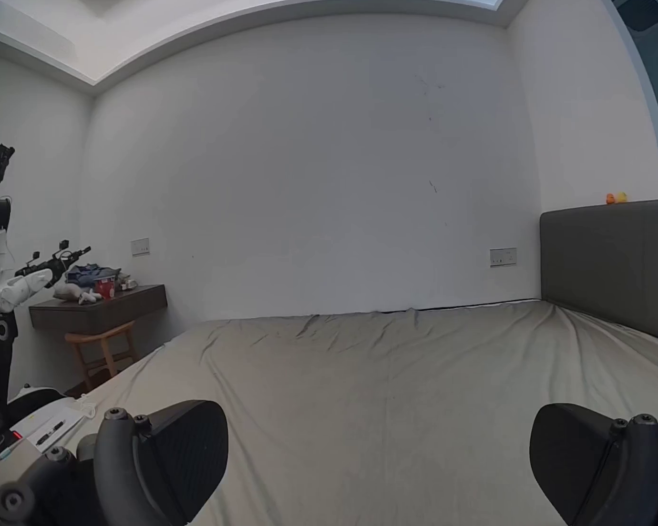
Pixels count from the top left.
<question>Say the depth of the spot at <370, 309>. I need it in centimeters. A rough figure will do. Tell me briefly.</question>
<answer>From where the picture was taken, the spot at <370, 309> is about 138 centimeters away.</answer>
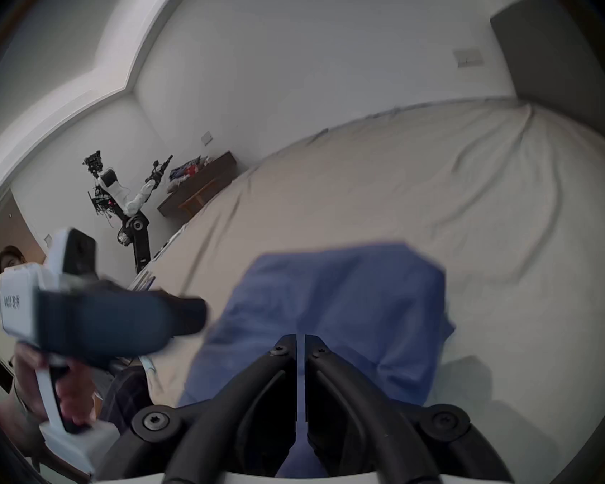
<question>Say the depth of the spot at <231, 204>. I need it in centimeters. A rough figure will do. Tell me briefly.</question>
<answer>From where the picture was taken, the spot at <231, 204> is about 80 centimeters away.</answer>
